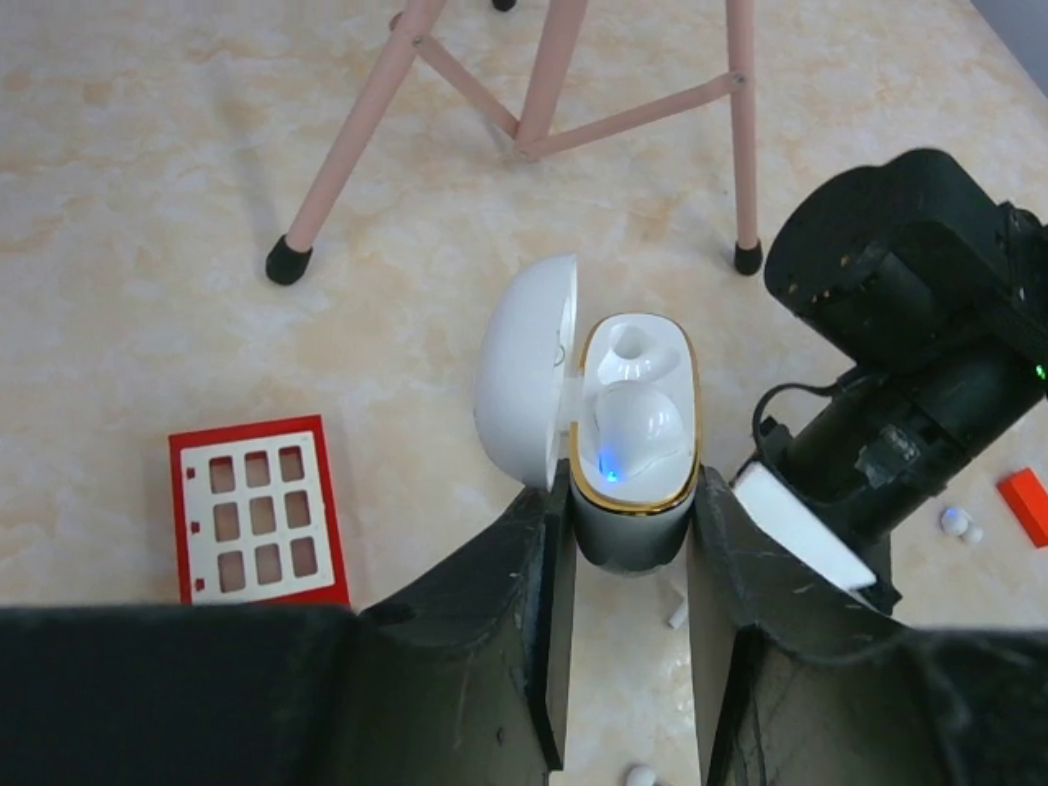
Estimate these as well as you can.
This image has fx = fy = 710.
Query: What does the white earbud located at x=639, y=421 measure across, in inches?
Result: Roughly 0.6 inches.
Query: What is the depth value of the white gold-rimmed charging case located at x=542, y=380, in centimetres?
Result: Close to 11.7 centimetres.
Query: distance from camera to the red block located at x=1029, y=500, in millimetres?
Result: It's about 487 millimetres away.
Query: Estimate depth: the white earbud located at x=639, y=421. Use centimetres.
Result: Close to 11.9 centimetres.
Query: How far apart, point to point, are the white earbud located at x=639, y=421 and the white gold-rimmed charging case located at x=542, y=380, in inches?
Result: About 0.7 inches.
